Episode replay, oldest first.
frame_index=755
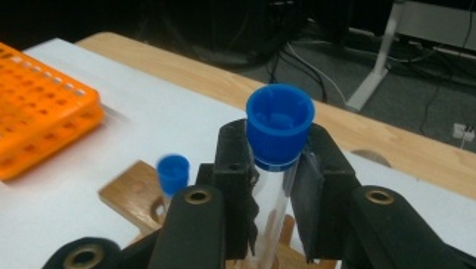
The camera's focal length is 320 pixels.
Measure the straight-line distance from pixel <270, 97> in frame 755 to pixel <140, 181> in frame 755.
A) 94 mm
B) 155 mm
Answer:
B
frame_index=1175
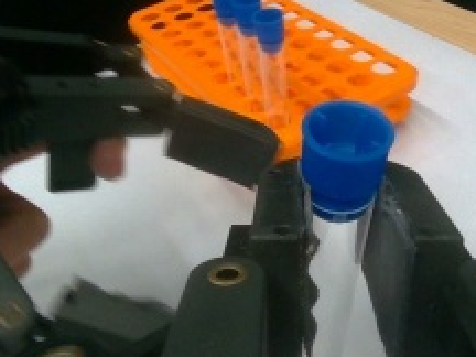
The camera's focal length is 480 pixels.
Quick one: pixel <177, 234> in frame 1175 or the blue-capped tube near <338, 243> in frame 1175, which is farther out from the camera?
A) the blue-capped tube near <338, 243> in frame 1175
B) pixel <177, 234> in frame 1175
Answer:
B
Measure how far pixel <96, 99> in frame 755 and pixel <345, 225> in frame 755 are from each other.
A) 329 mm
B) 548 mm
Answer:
A
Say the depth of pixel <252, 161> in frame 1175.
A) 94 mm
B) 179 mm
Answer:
B
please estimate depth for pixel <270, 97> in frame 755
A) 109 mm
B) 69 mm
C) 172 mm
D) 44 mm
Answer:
B
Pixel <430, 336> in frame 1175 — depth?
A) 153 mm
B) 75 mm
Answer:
B
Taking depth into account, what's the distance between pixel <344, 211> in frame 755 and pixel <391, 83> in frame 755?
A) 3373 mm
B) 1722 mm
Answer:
B
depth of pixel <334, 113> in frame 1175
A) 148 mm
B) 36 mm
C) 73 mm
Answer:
C
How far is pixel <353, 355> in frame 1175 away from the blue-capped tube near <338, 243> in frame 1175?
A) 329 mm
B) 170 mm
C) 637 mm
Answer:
B
